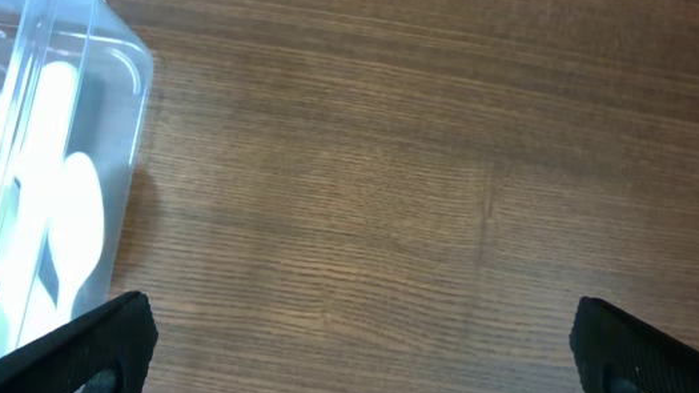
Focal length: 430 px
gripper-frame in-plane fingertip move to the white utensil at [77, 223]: 13.2 cm left, then 3.9 cm down
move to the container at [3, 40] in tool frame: 19.1 cm left, then 3.3 cm up, then 15.9 cm forward
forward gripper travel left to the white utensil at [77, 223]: 9.5 cm
